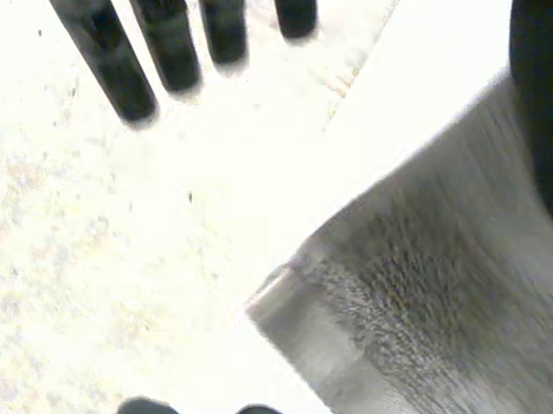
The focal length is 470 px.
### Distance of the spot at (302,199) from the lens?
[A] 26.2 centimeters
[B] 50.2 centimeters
B

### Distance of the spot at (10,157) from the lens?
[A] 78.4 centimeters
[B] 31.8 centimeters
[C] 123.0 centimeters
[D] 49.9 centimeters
D

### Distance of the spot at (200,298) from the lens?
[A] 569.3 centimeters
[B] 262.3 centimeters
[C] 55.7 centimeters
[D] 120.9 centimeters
C

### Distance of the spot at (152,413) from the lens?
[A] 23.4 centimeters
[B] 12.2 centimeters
A

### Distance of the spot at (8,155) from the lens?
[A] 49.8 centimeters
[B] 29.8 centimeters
A

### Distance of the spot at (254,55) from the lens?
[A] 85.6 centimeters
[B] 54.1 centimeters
B

